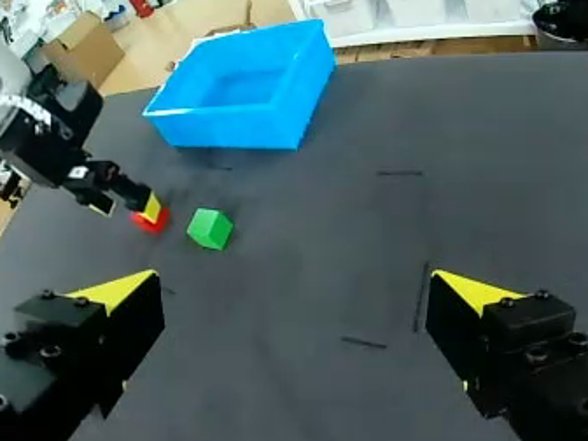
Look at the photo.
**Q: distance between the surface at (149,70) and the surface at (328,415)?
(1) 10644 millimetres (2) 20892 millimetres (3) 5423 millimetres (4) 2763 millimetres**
(4)

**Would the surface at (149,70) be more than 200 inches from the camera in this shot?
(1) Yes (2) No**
(2)

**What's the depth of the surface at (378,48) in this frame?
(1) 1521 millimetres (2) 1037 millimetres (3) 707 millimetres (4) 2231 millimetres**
(1)

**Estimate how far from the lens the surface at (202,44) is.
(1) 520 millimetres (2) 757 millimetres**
(1)

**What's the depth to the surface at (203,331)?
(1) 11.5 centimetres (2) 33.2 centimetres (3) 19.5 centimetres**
(2)

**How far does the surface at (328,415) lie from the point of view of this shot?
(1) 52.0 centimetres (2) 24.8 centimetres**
(2)

